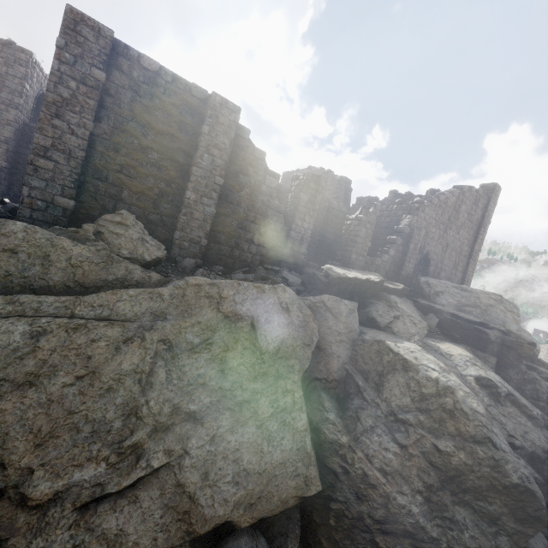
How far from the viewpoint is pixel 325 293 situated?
1177 cm

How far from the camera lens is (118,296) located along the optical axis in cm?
715

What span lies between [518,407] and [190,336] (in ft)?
42.6

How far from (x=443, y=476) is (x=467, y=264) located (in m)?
22.3

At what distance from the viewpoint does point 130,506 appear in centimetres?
574

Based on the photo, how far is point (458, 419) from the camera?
762 cm

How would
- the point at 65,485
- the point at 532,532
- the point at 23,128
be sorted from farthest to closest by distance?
the point at 23,128
the point at 532,532
the point at 65,485

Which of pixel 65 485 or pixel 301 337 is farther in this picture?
pixel 301 337

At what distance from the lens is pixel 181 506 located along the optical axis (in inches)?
239

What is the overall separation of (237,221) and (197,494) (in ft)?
32.1

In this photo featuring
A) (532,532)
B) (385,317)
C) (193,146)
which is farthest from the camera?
(385,317)

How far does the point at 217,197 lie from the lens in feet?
38.1

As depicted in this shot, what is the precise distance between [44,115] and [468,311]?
22.4m

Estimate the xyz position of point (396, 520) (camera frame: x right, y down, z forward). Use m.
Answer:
(3.19, 6.39, 7.12)

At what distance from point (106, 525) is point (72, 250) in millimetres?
6491

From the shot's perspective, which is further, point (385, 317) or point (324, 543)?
point (385, 317)

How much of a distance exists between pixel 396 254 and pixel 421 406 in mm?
12811

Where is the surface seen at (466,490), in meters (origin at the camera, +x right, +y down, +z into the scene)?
(5.00, 5.62, 7.12)

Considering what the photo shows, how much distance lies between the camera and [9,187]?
20656 millimetres

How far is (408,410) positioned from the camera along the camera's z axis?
26.8ft

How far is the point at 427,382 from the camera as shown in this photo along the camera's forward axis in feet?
27.1

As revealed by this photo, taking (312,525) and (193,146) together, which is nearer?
(312,525)

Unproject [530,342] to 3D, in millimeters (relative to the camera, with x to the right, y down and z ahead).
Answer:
(13630, 3618, 14562)
